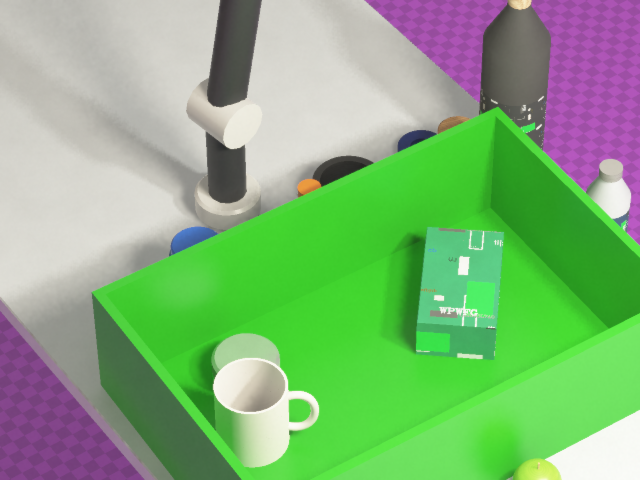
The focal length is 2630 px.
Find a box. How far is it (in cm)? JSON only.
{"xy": [459, 293], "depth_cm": 330.8}
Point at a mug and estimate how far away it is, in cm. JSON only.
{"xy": [256, 410], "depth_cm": 324.8}
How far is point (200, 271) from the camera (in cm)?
324.0
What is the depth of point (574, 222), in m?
3.312
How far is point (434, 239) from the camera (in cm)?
337.5
